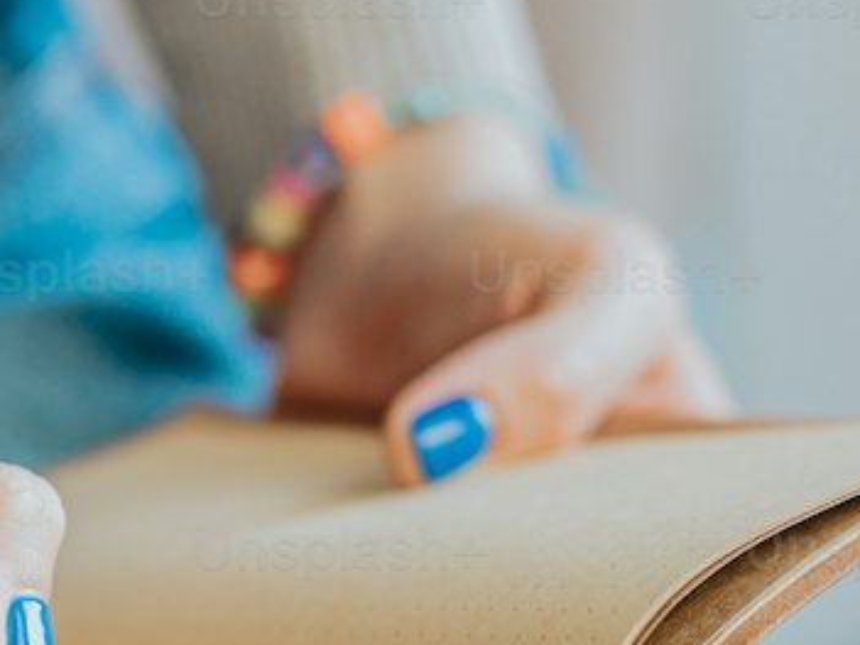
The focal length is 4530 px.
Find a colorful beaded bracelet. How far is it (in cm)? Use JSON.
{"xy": [334, 167], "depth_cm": 79.6}
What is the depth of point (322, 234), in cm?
79.6
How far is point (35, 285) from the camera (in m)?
0.818
